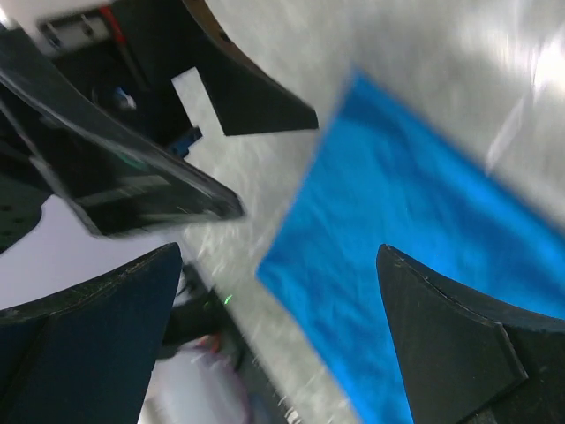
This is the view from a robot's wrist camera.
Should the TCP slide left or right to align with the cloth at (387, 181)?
right
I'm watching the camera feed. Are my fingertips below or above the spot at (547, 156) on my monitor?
below
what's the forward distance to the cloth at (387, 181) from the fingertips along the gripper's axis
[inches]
roughly 4.6 in
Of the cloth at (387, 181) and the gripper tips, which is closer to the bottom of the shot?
the gripper tips
